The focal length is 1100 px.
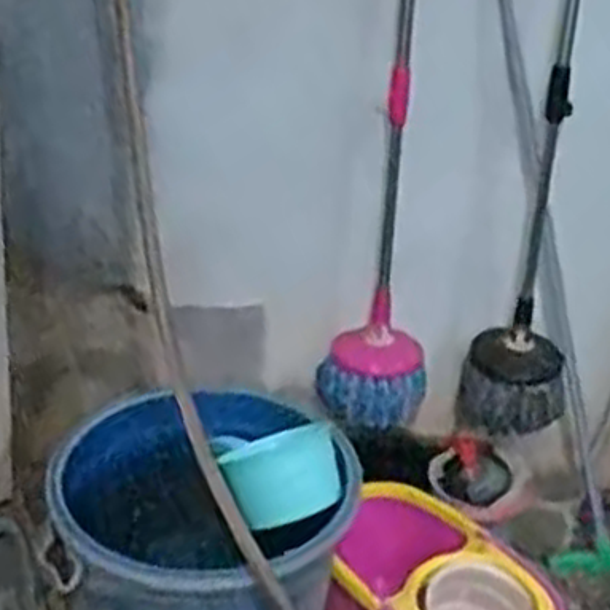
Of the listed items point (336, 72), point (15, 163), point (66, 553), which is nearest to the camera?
point (66, 553)

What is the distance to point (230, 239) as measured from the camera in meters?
2.051

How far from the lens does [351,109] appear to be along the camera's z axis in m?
2.010

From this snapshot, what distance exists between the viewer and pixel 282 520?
159.5 cm

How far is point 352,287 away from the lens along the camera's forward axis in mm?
2128

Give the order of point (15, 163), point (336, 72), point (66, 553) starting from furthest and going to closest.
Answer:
point (336, 72), point (15, 163), point (66, 553)

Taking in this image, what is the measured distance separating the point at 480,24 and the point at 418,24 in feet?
0.348

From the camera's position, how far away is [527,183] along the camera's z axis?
1899 millimetres

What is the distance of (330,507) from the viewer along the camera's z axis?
1.580 meters

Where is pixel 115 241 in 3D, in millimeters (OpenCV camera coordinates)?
(-322, -112, 1919)

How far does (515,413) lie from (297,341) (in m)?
0.445

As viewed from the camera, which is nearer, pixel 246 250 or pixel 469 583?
pixel 469 583

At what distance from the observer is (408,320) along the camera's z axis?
79.66 inches

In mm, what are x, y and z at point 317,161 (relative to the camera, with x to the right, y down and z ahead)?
(24, -265, 2021)

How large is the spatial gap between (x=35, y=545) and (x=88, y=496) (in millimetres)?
230

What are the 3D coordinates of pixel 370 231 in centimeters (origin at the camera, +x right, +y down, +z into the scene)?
(12.4, -14.0, 208.0)

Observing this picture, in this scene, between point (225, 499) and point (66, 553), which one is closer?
point (66, 553)

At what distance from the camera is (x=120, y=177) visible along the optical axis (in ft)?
6.110

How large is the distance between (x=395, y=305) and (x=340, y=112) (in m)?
0.367

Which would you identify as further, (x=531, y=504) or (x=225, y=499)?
(x=531, y=504)

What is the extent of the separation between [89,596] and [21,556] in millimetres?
123

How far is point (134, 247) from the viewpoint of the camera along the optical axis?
1945 mm

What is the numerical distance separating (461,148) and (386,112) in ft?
0.594
